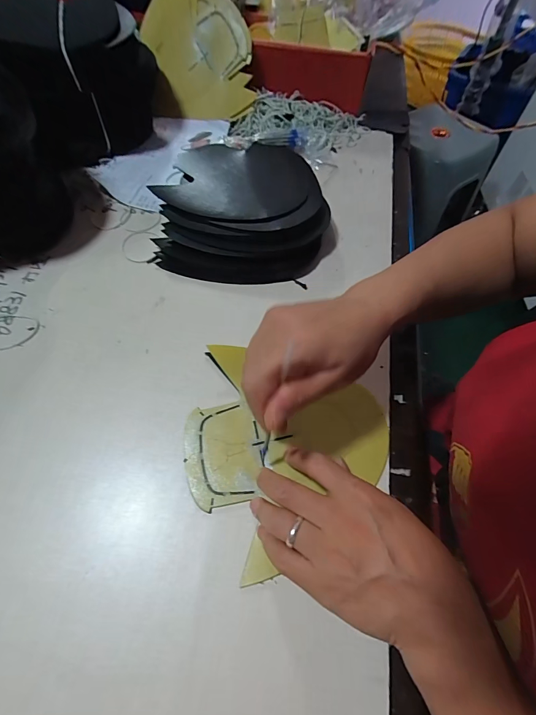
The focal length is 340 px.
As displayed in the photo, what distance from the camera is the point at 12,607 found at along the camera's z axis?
24.7 centimetres

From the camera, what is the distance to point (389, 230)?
0.446m

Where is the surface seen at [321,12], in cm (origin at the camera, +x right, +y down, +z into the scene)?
(8.1, -52.9, 52.6)

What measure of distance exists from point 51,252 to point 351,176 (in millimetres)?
415

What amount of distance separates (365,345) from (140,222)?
1.184 ft

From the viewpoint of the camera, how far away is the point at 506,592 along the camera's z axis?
6.85 inches

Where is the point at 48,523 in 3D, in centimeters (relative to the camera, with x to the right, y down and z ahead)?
(-17.7, 13.4, 27.7)

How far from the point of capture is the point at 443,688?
0.187 meters

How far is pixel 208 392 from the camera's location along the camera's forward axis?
33.3 centimetres

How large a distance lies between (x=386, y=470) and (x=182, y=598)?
191mm

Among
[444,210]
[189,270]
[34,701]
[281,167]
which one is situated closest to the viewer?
[34,701]

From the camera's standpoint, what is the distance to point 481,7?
1820 mm

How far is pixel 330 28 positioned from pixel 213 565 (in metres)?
0.724

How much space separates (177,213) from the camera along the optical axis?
0.401 metres

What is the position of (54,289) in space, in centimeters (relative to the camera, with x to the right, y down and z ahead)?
(-24.5, -7.9, 39.4)

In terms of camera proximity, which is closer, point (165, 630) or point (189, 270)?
point (165, 630)

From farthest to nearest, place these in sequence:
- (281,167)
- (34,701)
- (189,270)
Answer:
(281,167) → (189,270) → (34,701)

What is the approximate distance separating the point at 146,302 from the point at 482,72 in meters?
1.456

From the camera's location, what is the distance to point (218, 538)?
10.69 inches

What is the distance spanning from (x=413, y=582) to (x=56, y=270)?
0.462m

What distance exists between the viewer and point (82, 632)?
9.42 inches

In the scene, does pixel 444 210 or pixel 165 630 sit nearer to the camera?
pixel 165 630

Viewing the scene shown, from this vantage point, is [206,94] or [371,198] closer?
[371,198]
